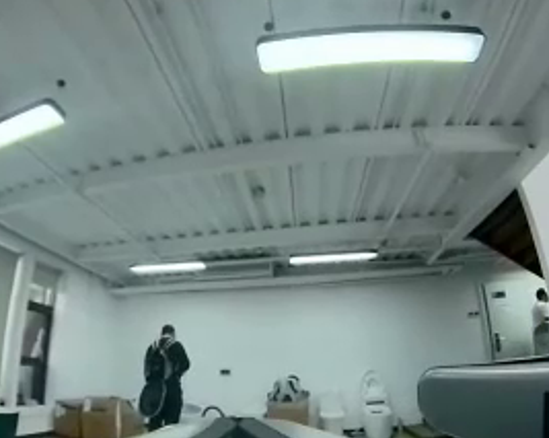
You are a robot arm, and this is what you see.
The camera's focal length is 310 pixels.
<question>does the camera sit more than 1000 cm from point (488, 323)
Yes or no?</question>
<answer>no</answer>
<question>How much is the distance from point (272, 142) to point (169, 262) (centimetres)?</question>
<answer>270.5 cm</answer>
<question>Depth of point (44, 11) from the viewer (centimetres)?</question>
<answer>131.2 cm</answer>
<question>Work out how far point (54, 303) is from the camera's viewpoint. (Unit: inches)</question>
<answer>156.7 in</answer>
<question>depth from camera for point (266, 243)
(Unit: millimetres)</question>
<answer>4091 mm</answer>
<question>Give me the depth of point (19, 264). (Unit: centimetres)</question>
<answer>338.3 cm</answer>
